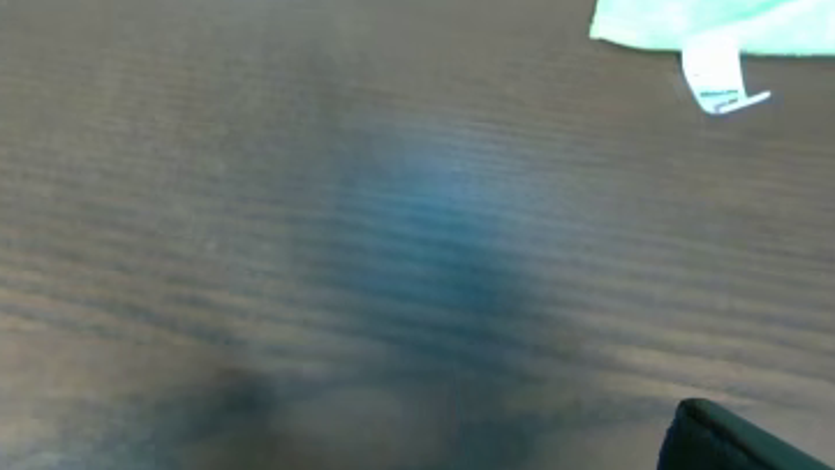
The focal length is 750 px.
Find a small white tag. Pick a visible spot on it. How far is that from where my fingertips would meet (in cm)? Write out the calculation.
Where the fingertips would meet: pixel (301, 436), depth ≈ 9.5 cm
Small white tag: pixel (711, 52), depth ≈ 30.8 cm
Ahead = object depth - fingertip depth = 30.8 - 9.5 = 21.3 cm
Right of the fingertips ≈ 16.7 cm
Down from the fingertips ≈ -8.3 cm
Straight-line distance = √(ahead² + right² + down²) = √(21.3² + 16.7² + (-8.3)²) = 28.3 cm
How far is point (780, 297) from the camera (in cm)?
25.2
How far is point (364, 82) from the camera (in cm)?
29.0
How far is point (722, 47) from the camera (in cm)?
31.0
